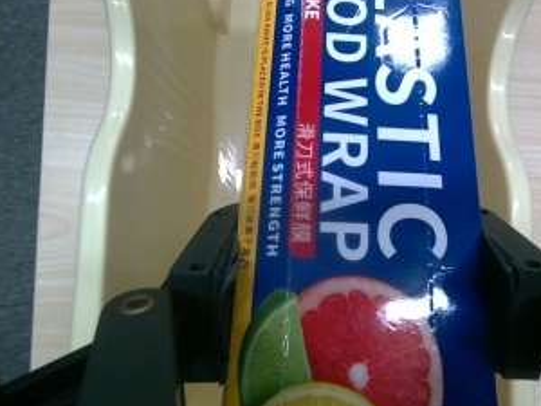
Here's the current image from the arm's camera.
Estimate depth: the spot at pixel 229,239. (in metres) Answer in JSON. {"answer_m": 0.086}
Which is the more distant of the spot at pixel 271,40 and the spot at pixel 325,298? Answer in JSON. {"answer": "spot at pixel 271,40"}
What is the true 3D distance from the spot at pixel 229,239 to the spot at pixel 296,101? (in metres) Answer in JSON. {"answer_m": 0.037}
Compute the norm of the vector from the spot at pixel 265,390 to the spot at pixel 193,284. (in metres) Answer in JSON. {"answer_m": 0.025}
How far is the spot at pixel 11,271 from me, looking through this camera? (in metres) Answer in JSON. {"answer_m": 0.946}
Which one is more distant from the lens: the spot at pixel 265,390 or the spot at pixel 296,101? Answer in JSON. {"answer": "spot at pixel 296,101"}
